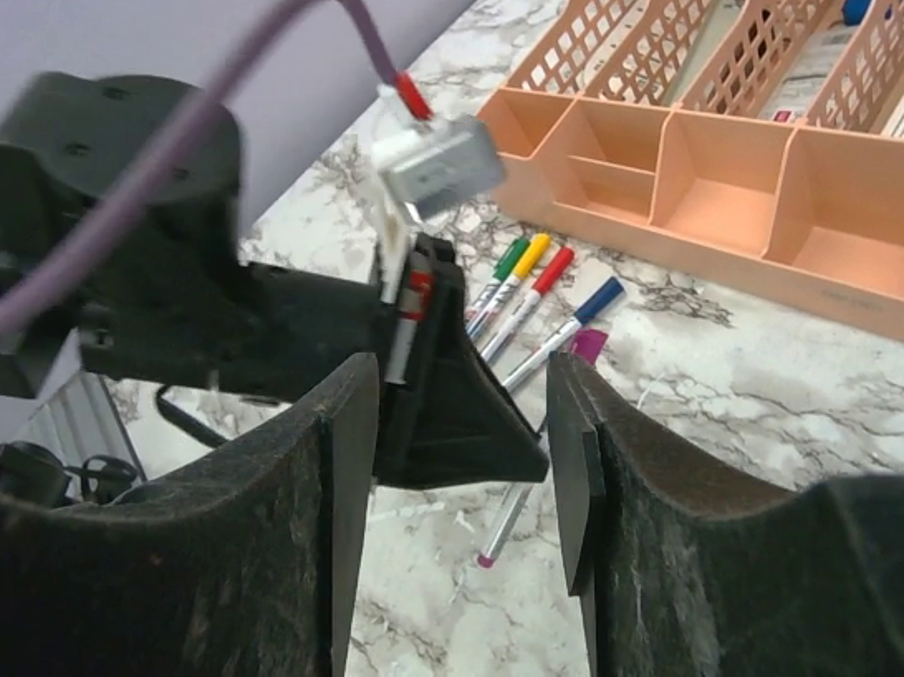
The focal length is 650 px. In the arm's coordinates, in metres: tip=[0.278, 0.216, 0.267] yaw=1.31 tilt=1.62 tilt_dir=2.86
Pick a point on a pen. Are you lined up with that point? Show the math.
Pen: at (565, 255)
Spot straight below the gripper: (699, 629)
Error right in the image ≈ -0.038 m
Error up in the image ≈ 0.260 m
Image right, in the arm's axes = (cos(yaw), sin(yaw)) = (cos(1.31), sin(1.31)) = (0.258, 0.966)
Image up, in the arm's axes = (-sin(yaw), cos(yaw)) = (-0.966, 0.258)
Move = error right × image right + error up × image up = -0.038 × (0.258, 0.966) + 0.260 × (-0.966, 0.258) = (-0.261, 0.030) m
Target = tip + move = (0.278, 0.216) + (-0.261, 0.030) = (0.017, 0.246) m
Length of the move = √((-0.261)² + 0.030²) = 0.263 m
Lined up (within 0.02 m)? 0.263 ≥ 0.02, so no
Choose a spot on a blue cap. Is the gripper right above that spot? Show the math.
Blue cap: at (606, 295)
Spot straight below the gripper: (699, 629)
Error right in the image ≈ -0.013 m
Error up in the image ≈ 0.211 m
Image right, in the arm's axes = (cos(yaw), sin(yaw)) = (cos(1.31), sin(1.31)) = (0.258, 0.966)
Image up, in the arm's axes = (-sin(yaw), cos(yaw)) = (-0.966, 0.258)
Move = error right × image right + error up × image up = -0.013 × (0.258, 0.966) + 0.211 × (-0.966, 0.258) = (-0.207, 0.042) m
Target = tip + move = (0.278, 0.216) + (-0.207, 0.042) = (0.071, 0.258) m
Length of the move = √((-0.207)² + 0.042²) = 0.211 m
Lined up (within 0.02 m)? 0.211 ≥ 0.02, so no
